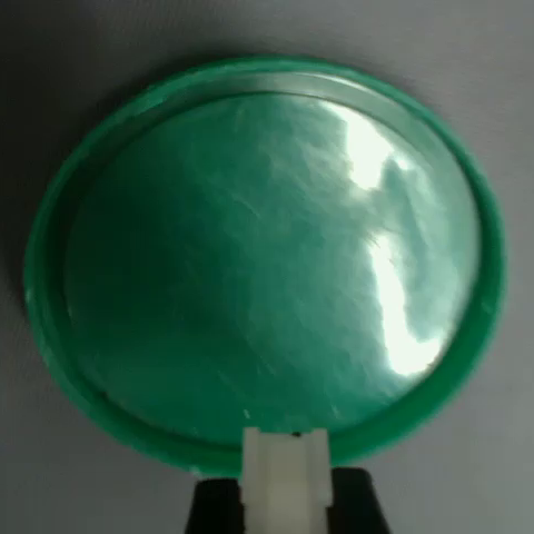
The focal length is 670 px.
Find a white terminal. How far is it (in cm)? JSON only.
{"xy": [284, 482], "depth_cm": 9.0}
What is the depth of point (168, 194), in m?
0.121
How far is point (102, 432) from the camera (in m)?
0.149
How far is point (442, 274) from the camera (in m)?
0.133
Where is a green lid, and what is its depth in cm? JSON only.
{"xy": [267, 256], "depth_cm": 12.8}
